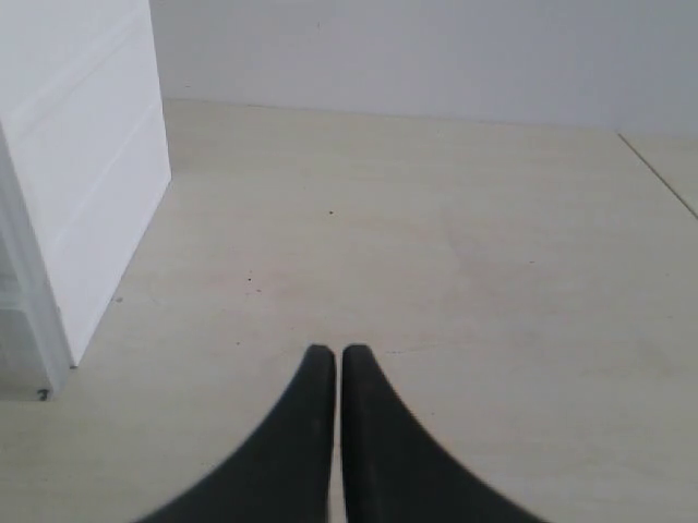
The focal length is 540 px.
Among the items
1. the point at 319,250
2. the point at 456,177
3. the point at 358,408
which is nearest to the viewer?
the point at 358,408

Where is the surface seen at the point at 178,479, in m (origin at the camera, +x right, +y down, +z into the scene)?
(-0.084, 0.119, 0.269)

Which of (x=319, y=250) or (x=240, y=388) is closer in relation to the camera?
(x=240, y=388)

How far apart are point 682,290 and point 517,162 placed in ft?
0.719

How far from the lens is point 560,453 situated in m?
0.301

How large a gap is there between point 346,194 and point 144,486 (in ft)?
1.017

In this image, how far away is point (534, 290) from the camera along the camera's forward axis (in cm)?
41.8

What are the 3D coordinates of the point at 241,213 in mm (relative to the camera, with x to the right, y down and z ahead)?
(-92, -23, 468)

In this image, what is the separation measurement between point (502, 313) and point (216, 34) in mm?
444

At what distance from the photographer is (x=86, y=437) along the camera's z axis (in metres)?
0.283

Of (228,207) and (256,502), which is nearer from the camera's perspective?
(256,502)

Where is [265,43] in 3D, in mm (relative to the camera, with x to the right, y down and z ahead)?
(-93, -224, 616)

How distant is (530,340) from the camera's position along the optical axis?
0.372m

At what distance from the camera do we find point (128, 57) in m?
0.385

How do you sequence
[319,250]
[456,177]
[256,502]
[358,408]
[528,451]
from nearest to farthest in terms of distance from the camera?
1. [256,502]
2. [358,408]
3. [528,451]
4. [319,250]
5. [456,177]

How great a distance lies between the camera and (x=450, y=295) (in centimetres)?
40.3

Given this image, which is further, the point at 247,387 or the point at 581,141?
the point at 581,141

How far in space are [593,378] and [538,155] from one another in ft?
1.082

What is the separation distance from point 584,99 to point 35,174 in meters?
0.615

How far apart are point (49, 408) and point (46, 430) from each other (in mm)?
14

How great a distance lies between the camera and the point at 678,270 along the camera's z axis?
1.490ft

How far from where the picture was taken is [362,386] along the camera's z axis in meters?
0.096

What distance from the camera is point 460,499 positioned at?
0.210 ft
